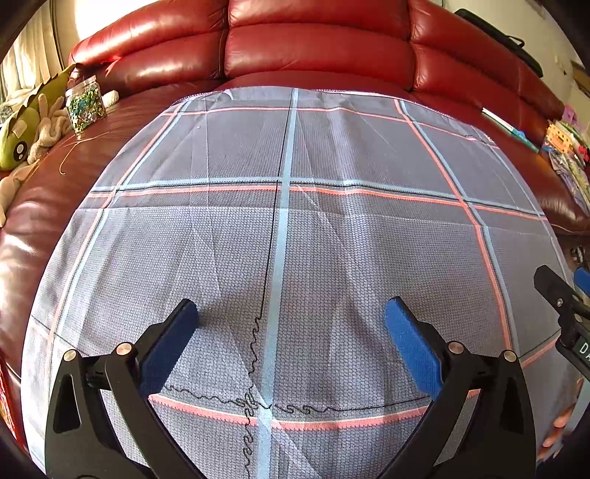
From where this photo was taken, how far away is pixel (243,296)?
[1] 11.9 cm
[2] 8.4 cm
1
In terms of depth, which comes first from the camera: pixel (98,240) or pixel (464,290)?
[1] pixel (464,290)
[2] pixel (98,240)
1
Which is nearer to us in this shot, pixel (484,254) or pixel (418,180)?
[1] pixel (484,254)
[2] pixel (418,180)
1
